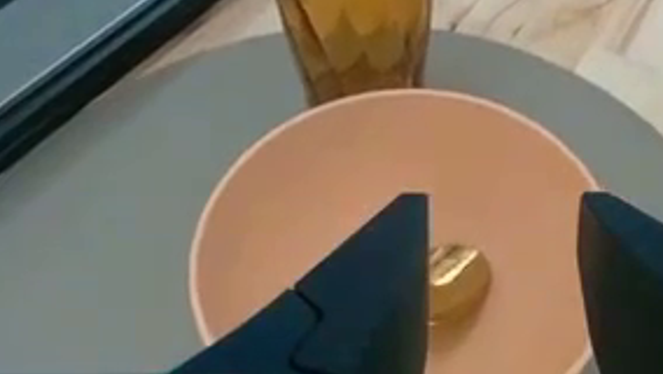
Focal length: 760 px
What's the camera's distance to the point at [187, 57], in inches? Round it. The camera is 18 inches from the point at [187, 57].
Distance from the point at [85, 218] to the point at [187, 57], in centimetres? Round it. They're about 12 centimetres apart.
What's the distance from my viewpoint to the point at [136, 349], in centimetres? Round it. Close to 34 centimetres.
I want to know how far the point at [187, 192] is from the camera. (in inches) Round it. Around 16 inches.
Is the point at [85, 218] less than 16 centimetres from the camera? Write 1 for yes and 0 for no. 0
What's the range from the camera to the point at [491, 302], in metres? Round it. I'd estimate 0.31 metres.
